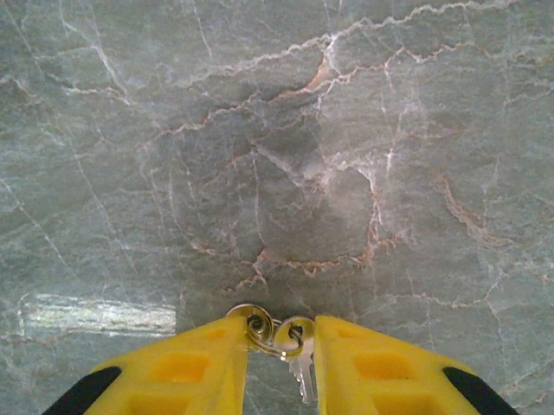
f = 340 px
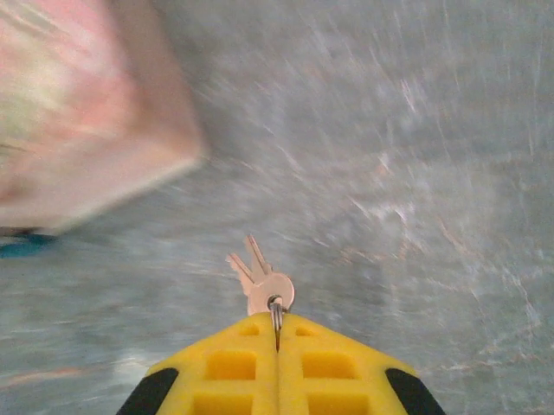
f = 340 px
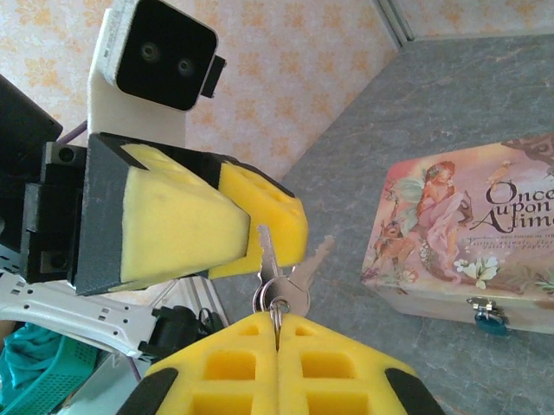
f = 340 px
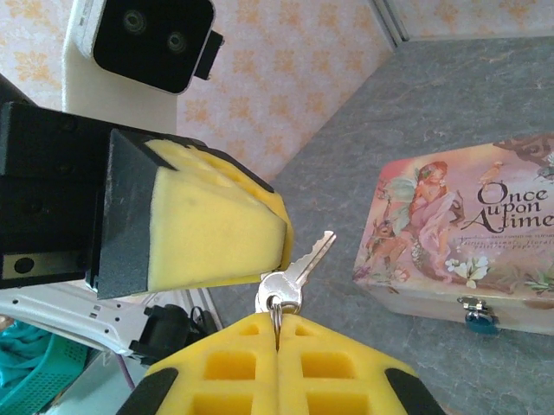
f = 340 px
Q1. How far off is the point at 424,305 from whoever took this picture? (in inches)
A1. Around 13.9 inches

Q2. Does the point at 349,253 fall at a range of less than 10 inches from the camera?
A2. No

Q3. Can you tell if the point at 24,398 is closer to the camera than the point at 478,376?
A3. No

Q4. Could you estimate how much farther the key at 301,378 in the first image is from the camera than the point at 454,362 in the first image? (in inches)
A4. Around 1.4 inches

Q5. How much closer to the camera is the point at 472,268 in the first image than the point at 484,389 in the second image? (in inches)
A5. 3.2 inches

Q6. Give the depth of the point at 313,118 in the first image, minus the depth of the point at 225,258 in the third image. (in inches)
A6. -1.2 inches

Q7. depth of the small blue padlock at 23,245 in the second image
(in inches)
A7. Around 7.7 inches

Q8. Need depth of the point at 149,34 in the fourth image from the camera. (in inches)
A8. Around 5.1 inches

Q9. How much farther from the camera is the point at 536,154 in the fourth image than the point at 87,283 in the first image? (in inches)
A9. 9.4 inches

